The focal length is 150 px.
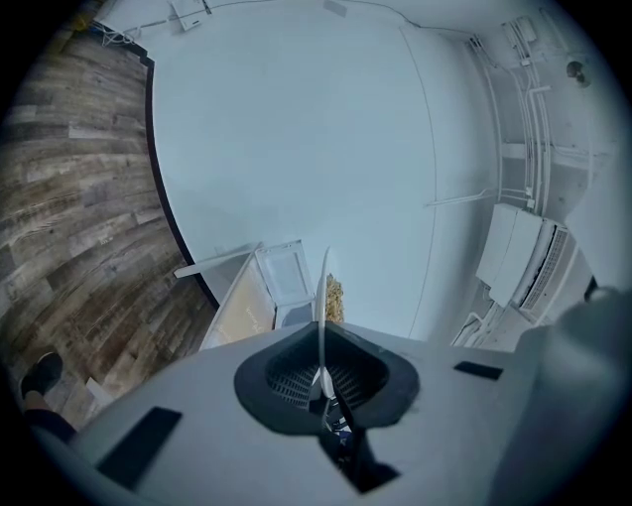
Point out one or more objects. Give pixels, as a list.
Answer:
- food (333, 298)

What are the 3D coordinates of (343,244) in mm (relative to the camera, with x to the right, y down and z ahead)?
(205, -62, 1089)

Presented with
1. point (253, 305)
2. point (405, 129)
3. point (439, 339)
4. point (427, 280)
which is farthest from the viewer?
point (439, 339)

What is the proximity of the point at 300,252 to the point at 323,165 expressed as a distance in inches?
22.29

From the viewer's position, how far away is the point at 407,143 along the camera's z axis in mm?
795

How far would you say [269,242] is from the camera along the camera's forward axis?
1029 mm

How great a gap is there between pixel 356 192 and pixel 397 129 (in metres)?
0.543

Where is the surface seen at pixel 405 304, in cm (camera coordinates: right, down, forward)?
(99.9, 57.8, 148.0)

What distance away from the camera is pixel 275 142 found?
758mm

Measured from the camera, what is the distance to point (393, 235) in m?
1.093

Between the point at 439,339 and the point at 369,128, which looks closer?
the point at 369,128

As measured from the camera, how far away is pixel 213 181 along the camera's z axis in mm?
811

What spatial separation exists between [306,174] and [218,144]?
59.9 cm

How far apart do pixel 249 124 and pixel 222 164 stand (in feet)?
0.972

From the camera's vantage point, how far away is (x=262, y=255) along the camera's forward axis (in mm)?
721

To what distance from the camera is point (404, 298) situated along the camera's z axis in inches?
56.29

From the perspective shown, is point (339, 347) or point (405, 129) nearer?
point (339, 347)

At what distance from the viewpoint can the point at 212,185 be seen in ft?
2.692
